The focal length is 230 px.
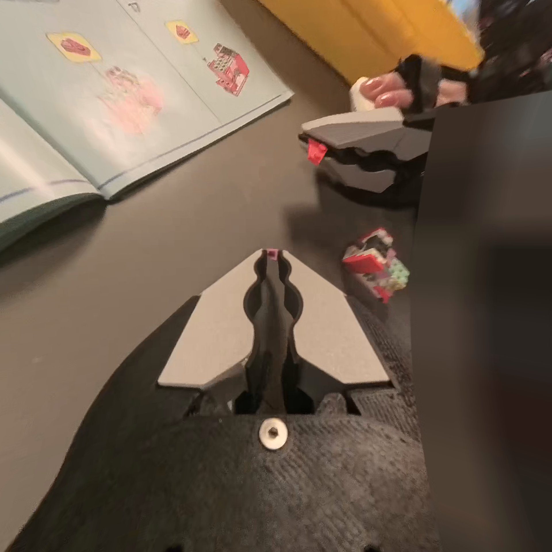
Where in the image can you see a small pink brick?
(272,253)

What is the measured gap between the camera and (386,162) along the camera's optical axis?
7.42 inches

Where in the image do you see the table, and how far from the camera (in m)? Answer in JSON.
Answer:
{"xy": [179, 239], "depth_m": 0.141}

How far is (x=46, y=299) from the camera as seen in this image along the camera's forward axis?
0.10 metres

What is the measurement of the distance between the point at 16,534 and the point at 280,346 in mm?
132

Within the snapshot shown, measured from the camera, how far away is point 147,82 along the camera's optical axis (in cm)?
15.1

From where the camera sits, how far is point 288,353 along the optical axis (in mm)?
160

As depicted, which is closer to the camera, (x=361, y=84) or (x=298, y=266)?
(x=298, y=266)

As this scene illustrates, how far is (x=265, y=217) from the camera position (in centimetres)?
17.8

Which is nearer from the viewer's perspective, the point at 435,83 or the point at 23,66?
the point at 23,66

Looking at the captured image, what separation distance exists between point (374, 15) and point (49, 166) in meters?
0.31

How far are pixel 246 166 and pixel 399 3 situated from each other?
218mm

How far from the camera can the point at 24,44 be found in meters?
0.12

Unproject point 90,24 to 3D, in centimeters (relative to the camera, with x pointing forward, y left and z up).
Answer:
(14.0, 11.2, 15.2)

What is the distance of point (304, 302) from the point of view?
0.09 meters

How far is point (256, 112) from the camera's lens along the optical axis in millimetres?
197

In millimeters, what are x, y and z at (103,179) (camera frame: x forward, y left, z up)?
(124, 92, 51)

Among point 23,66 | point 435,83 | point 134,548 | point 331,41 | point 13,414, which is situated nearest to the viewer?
point 134,548

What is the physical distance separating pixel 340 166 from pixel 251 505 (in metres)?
0.19

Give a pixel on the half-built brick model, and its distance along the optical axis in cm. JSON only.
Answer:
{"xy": [376, 266], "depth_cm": 17.9}
